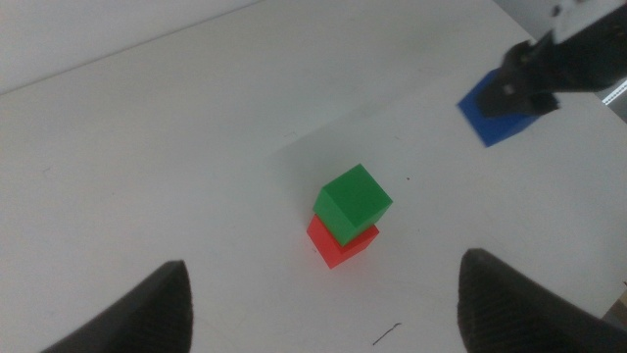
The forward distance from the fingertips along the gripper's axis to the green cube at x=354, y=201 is 25.9 cm.
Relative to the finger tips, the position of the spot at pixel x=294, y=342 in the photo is lower.
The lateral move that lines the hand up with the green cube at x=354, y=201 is 3.2 cm right.
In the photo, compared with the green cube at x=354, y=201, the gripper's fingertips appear lower.
